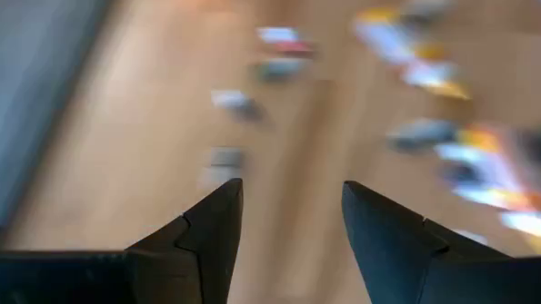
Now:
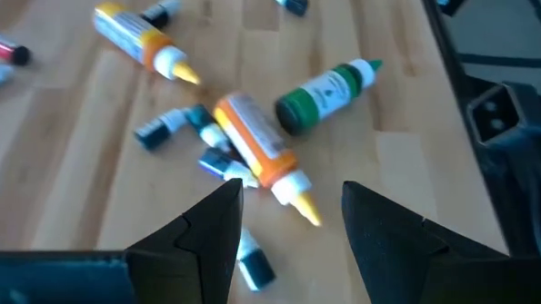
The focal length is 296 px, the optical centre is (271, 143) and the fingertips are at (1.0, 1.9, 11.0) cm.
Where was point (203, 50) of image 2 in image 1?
[459, 57]
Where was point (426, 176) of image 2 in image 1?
out of view
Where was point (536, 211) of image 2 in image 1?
out of view
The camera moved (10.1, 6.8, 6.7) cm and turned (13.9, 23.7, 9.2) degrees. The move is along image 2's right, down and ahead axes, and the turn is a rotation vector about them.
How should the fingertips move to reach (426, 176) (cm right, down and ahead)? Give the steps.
Match in image 1: out of view, so can't triangulate
Estimated depth ~ 26.0 cm
Right of the camera ~ 13.8 cm
Down from the camera ~ 2.9 cm
Offset = (right, down, depth) - fingertips = (13.8, 2.9, 26.0) - (1.0, 1.9, 11.0) = (12.8, 1.0, 15.0) cm
Is that point where the fingertips would close? no
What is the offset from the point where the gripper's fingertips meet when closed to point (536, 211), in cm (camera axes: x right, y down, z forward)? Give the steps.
Match in image 1: out of view, so can't triangulate
Estimated depth ~ 24.6 cm
Right of the camera ~ 22.4 cm
Down from the camera ~ 5.7 cm
Offset = (right, down, depth) - fingertips = (22.4, 5.7, 24.6) - (1.0, 1.9, 11.0) = (21.4, 3.8, 13.6) cm
Is that point where the fingertips would close? no
